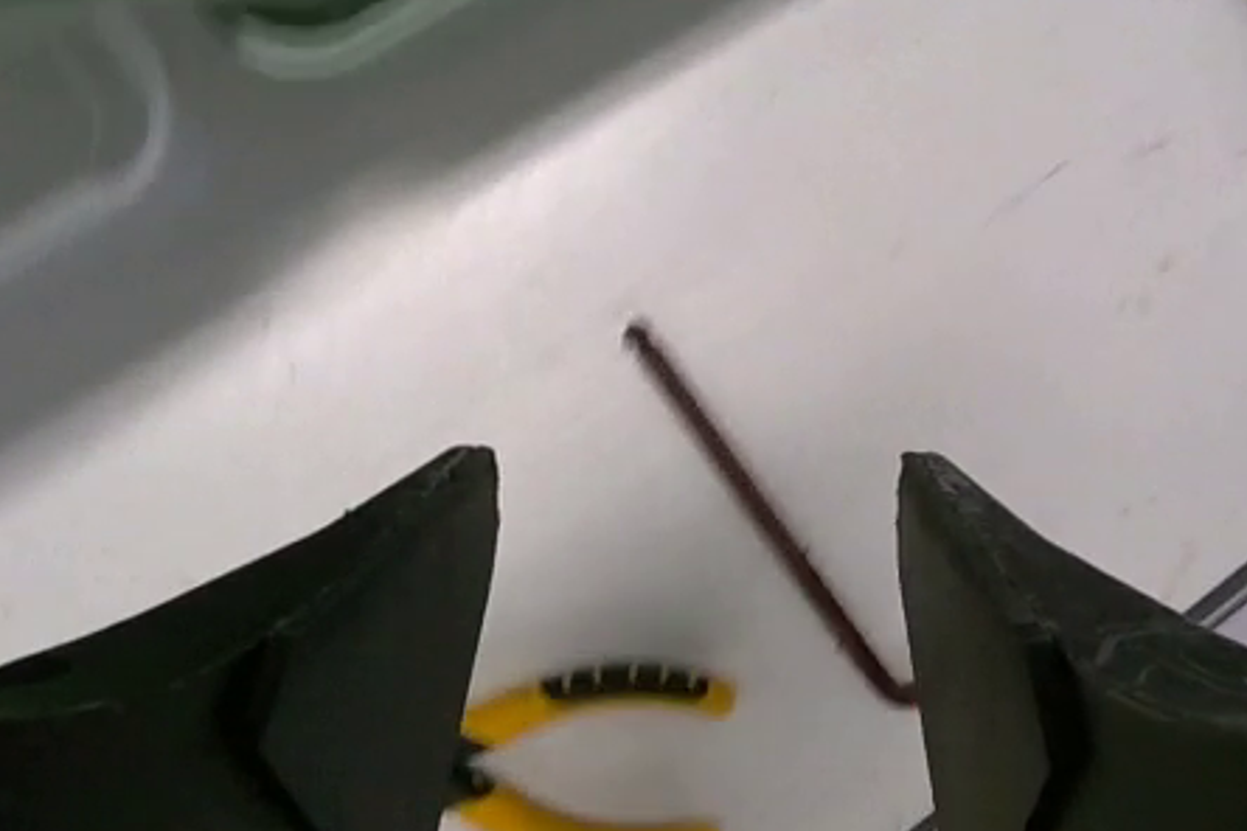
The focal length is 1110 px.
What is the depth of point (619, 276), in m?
0.342
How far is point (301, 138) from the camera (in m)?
0.322
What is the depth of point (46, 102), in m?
0.308
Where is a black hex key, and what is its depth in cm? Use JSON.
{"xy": [754, 509], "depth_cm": 35.2}
